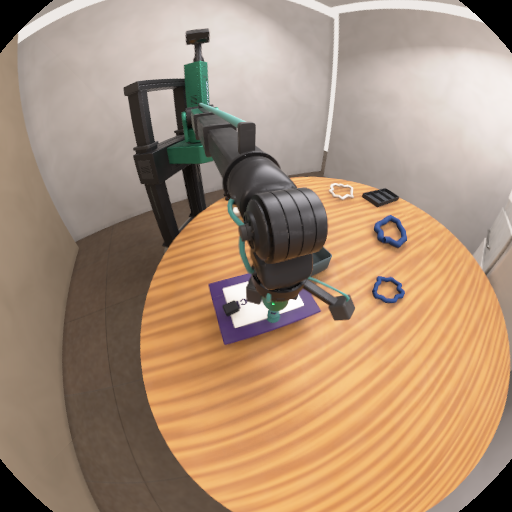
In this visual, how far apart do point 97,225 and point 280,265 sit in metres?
2.45

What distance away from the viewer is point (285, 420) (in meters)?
0.24

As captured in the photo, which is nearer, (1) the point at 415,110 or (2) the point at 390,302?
(2) the point at 390,302

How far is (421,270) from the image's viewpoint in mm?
453

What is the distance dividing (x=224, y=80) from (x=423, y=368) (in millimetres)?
2429

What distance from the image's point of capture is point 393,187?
173.5 centimetres

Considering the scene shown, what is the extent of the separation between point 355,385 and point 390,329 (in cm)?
15.3

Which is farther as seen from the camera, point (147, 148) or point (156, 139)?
point (156, 139)

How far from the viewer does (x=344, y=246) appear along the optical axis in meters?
0.52

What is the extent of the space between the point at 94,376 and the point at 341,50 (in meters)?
3.90

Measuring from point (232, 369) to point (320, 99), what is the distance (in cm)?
299.2

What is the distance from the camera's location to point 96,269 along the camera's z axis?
4.542 feet

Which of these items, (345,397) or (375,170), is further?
(375,170)

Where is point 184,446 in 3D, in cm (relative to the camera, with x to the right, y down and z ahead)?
(-11.5, 30.7, 19.5)

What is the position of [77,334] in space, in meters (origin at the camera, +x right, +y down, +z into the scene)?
(-1.311, 0.577, 0.939)

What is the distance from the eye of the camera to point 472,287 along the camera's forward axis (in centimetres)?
38.7

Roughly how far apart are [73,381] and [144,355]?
4.038ft

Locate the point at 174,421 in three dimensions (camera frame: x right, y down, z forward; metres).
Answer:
(-0.136, 0.276, 0.226)

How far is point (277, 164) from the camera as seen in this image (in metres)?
0.24

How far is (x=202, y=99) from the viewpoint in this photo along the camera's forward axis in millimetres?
805

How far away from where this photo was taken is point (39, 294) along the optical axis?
2.554ft

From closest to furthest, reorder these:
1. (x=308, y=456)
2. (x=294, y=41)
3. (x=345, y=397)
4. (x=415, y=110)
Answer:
(x=308, y=456), (x=345, y=397), (x=415, y=110), (x=294, y=41)

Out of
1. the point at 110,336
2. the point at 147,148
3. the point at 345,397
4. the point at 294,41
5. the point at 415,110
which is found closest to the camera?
the point at 345,397
